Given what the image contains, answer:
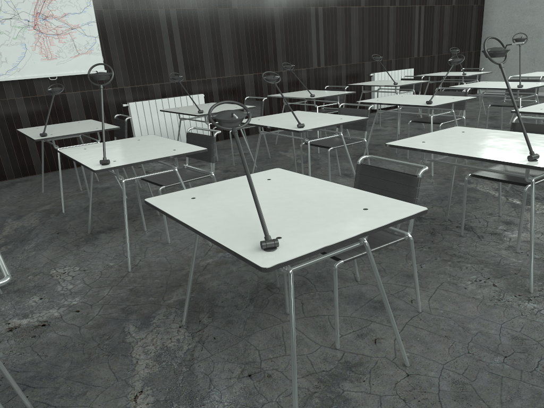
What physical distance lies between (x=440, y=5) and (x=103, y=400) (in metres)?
9.27

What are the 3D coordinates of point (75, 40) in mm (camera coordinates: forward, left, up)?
(5336, 2223, 1850)

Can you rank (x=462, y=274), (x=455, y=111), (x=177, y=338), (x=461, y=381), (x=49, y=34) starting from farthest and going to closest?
(x=455, y=111) > (x=49, y=34) > (x=462, y=274) > (x=177, y=338) > (x=461, y=381)

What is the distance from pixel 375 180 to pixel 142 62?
4.62 m

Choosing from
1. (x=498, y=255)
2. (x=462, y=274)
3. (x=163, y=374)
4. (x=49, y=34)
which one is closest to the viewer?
(x=163, y=374)

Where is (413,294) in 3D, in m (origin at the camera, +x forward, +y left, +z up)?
(2.38, -0.71, -0.45)

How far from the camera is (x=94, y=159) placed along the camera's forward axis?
9.35ft

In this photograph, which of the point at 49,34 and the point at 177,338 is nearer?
the point at 177,338

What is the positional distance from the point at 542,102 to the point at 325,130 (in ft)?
21.0

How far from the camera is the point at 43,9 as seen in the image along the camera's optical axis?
16.6 ft

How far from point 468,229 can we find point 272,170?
157 cm

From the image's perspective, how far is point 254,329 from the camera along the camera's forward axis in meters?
2.18

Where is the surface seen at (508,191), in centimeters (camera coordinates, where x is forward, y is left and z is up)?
(379, -190, 10)

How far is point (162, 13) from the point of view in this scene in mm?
5952

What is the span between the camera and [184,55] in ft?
20.4

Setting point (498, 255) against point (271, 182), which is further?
point (498, 255)

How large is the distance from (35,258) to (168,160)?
2.84 meters

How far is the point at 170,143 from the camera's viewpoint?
10.5ft

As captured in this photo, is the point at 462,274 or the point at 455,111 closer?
the point at 462,274

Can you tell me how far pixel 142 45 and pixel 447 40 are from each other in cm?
621

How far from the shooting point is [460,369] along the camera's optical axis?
1.83 meters

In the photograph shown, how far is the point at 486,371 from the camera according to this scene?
5.93 feet

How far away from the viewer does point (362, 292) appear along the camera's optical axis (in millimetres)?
2426
